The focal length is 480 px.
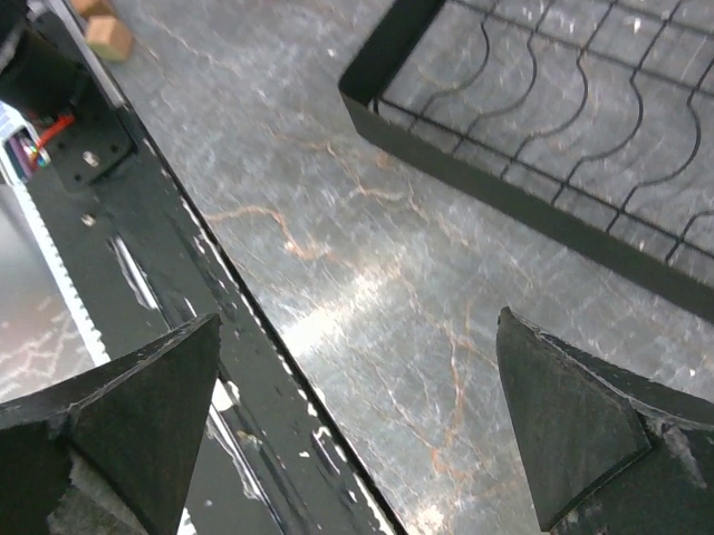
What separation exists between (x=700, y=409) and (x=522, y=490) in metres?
0.240

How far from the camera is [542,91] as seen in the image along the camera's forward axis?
0.335 m

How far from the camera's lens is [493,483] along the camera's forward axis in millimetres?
287

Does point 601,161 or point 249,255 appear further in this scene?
point 249,255

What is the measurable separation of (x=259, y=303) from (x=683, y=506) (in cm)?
31.0

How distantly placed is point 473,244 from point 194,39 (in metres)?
0.304

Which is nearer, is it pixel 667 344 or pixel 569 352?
pixel 569 352

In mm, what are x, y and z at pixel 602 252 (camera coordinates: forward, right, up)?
(271, 140, 9)

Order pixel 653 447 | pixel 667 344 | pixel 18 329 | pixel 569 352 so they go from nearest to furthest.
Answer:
pixel 653 447
pixel 569 352
pixel 667 344
pixel 18 329

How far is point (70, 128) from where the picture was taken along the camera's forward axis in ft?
1.374

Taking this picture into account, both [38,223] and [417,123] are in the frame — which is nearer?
[417,123]

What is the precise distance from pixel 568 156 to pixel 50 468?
329mm

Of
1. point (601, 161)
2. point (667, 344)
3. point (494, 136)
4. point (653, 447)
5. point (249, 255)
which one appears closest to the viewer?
point (653, 447)

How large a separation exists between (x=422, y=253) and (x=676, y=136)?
18.0 centimetres

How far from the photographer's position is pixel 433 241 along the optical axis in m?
0.330

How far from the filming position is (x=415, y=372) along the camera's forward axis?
0.313 metres

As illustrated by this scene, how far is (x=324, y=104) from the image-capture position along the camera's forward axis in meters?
0.375

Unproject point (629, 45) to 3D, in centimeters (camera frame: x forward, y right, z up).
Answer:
(32.7, 18.8, 15.3)

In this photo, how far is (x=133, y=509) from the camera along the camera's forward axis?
9.2cm

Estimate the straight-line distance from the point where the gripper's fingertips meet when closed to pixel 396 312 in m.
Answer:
0.178

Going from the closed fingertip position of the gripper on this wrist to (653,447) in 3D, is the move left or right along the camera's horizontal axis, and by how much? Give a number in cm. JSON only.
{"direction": "right", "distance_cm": 4.3}

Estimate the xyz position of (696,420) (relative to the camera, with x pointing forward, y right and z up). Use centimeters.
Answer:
(6.7, 4.8, -2.2)

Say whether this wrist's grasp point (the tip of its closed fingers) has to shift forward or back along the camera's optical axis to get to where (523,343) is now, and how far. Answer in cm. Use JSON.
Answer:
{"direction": "back", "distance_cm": 2.7}

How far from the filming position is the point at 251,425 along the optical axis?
0.331 m

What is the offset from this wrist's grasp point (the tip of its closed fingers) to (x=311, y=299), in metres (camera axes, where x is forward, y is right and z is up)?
(0.192, -0.032, -0.005)

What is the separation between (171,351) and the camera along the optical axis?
111 mm

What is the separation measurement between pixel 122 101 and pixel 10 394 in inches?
10.17
